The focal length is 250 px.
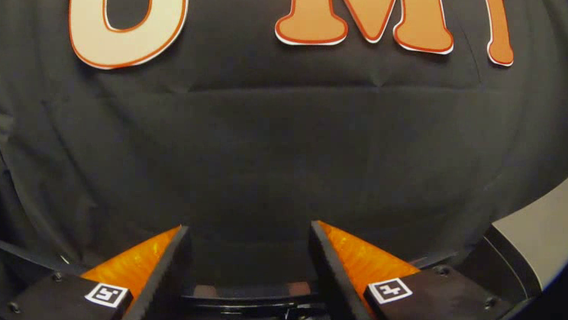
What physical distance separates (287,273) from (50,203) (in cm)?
63.7

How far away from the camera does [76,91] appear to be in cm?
35.0

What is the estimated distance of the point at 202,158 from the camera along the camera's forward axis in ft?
1.382

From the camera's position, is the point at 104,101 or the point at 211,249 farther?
the point at 211,249

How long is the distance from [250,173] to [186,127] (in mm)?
145

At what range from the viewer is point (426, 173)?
47.3 cm

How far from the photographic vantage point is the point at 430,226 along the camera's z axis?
21.17 inches

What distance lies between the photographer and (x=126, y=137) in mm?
398

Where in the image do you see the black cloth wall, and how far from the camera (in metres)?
[245,140], 0.411 metres

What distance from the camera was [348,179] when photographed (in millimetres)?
458

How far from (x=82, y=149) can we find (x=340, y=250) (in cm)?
53.9

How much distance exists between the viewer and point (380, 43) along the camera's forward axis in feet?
1.166

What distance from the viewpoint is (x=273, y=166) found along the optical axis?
0.435 m

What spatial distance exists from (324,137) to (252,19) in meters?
0.252

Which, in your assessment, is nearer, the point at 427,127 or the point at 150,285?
the point at 150,285

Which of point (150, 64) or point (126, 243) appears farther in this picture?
point (126, 243)

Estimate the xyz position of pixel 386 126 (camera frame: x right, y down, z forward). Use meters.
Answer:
(0.186, -0.064, 0.421)

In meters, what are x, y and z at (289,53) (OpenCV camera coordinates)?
(0.013, -0.188, 0.354)
